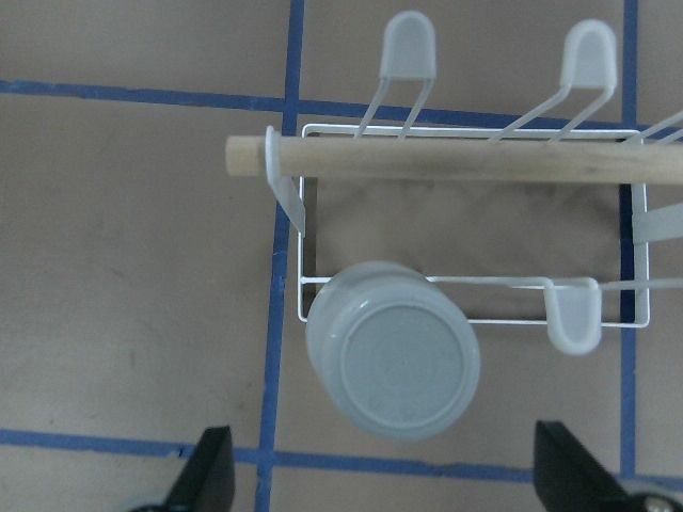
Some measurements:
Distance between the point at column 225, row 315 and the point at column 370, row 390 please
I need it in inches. In the real scene, the point at column 225, row 315 and the point at column 370, row 390 are separated by 7.0 inches, point to point.
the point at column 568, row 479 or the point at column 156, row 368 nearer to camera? Of the point at column 568, row 479 and the point at column 156, row 368, the shallower in depth is the point at column 568, row 479.
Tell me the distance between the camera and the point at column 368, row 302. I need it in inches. In camera coordinates, the point at column 368, row 302 has a depth of 7.0 inches.
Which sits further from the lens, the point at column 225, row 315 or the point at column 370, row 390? Seen from the camera, of the point at column 370, row 390 and the point at column 225, row 315 the further one is the point at column 225, row 315.
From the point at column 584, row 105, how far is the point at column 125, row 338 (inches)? The segment joining the point at column 584, row 105 and the point at column 125, row 338 has a length of 13.7 inches.
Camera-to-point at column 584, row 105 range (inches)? The point at column 584, row 105 lies at roughly 13.4 inches from the camera.
